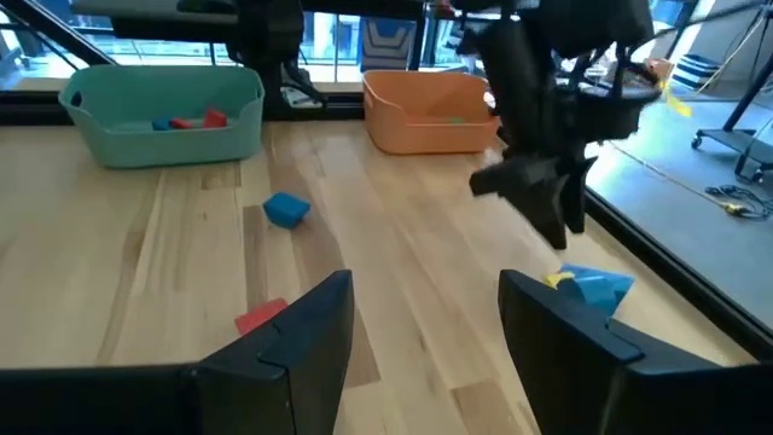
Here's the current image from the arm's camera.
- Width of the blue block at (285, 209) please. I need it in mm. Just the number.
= 40
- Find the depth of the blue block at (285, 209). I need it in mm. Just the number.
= 392
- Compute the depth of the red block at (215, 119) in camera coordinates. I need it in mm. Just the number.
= 516
